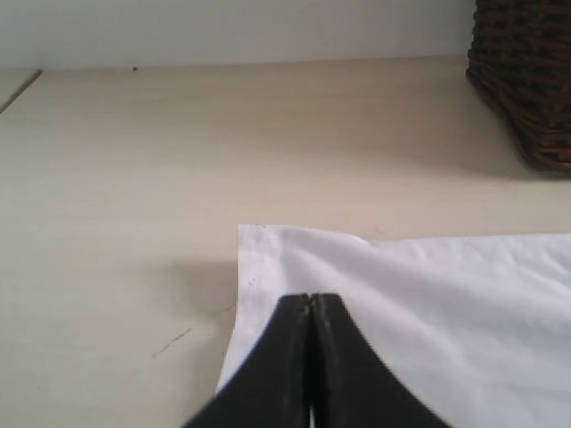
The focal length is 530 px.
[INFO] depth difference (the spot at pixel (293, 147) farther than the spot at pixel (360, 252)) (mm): 138
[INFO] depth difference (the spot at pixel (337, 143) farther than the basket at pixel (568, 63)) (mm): 116
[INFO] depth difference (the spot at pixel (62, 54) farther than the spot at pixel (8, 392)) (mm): 357
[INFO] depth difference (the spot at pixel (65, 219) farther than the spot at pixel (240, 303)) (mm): 96
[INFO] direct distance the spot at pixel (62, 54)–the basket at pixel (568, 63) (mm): 562
